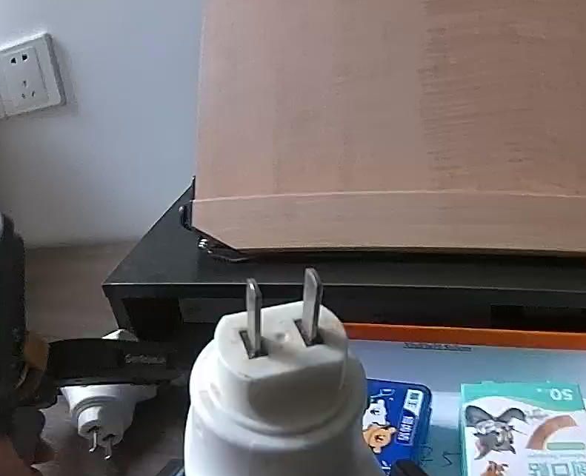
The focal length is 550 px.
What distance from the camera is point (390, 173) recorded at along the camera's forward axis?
1.127 ft

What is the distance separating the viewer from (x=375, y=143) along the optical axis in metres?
0.348

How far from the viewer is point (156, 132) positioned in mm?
541

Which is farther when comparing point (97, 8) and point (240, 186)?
point (97, 8)

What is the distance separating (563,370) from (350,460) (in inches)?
9.35

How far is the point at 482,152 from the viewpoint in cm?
33.0

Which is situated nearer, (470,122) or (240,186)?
(470,122)

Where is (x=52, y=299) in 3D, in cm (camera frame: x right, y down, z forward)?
(-23.7, 5.4, 50.9)

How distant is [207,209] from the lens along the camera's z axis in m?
0.356

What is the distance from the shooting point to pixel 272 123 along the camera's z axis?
1.207ft

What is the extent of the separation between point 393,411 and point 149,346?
130 millimetres

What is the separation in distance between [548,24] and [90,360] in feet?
1.135

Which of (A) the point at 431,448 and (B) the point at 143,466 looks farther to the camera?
(B) the point at 143,466

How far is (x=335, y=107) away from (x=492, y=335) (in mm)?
174

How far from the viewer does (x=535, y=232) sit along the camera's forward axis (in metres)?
0.303

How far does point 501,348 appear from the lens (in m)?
0.298

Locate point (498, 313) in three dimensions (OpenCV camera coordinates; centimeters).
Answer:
(12.2, 4.2, 30.9)

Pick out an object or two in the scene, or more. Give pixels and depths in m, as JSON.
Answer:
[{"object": "black desk shelf", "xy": [432, 295], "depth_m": 0.304}, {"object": "tilted wooden board", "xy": [470, 101], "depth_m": 0.336}, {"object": "wall sockets", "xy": [24, 73], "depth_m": 0.535}, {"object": "green plaster pack", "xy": [527, 451], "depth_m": 0.236}, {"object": "blue pack", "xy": [396, 420], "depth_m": 0.267}]
